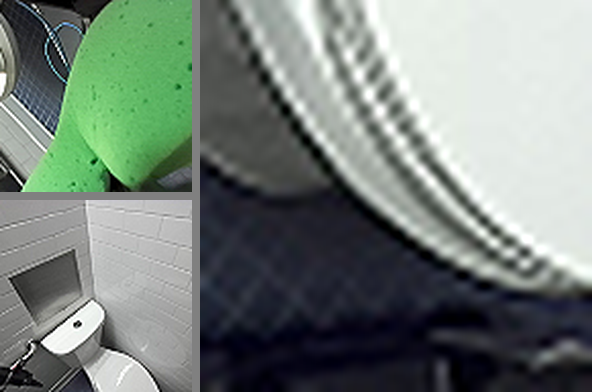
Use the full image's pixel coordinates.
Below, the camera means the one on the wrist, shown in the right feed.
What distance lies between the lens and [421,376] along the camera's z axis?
34.64 inches

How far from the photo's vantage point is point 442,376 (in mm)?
893

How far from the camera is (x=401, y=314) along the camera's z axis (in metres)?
1.165

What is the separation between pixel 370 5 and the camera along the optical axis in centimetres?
54.8

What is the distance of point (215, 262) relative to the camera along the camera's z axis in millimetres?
1017

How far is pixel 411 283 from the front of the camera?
3.863 feet

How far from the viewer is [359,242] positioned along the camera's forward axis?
1134 mm

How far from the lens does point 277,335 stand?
1055 millimetres
